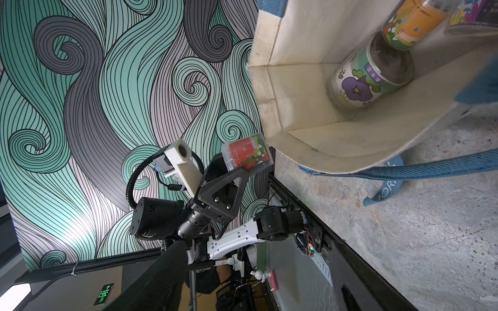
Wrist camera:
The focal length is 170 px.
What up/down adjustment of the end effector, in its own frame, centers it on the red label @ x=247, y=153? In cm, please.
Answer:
3.4 cm down
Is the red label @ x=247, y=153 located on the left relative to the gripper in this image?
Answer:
Yep
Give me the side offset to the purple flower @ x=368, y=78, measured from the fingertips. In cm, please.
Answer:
16.4 cm right
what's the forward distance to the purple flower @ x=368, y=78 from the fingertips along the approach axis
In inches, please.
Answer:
8.3 in
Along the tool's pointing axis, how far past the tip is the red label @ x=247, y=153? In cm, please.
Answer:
18.3 cm
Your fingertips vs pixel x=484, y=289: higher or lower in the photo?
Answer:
Higher
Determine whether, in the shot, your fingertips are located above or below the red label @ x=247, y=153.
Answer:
Below
